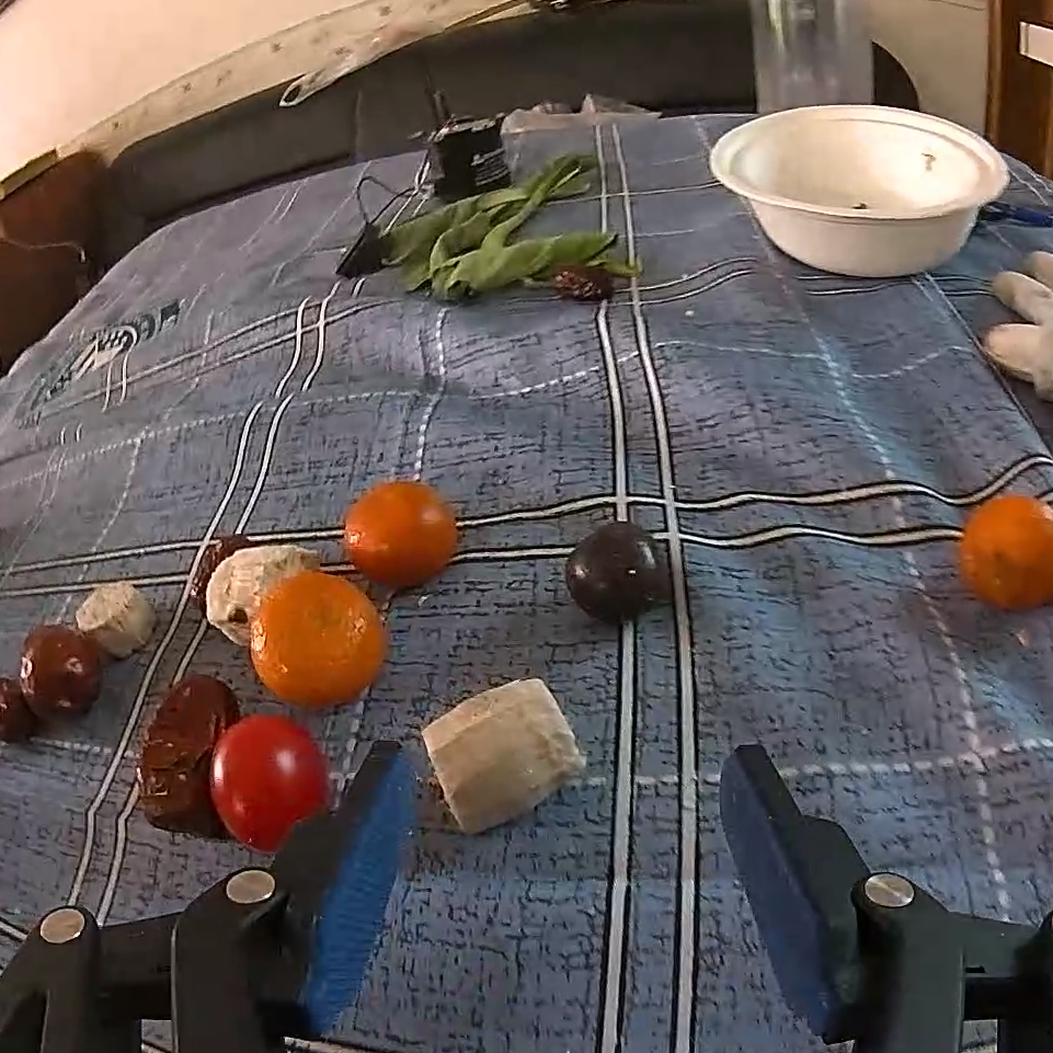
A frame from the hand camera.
<question>Suppose the white bowl located at (x=858, y=187) gets bumped leftward in the photo. Does that move it toward the centre?</question>
<answer>Yes.</answer>
<question>Suppose the image is mirrored so that its top and bottom trade places. Is the big orange located at (x=316, y=639) then on the left or right side?</question>
<answer>Left.</answer>
<question>If a box is put right beside the dark plum on its right-hand side in the picture, is it horizontally closer to the big orange located at (x=316, y=639) than the dark plum is?</question>
<answer>No.</answer>
<question>Which direction, left or right, should a viewer glance to move from the tomato located at (x=269, y=778) over to the dark plum in this picture?</question>
<answer>Right.</answer>
<question>Reading the photo right to left like a line of Arabic text, do you come to the tomato located at (x=269, y=778) after or before the photo's centre?</question>
<answer>After.</answer>
<question>Does the right half of the photo contain more or less of the lone orange located at (x=1013, y=550) than the left half?</question>
<answer>More.</answer>
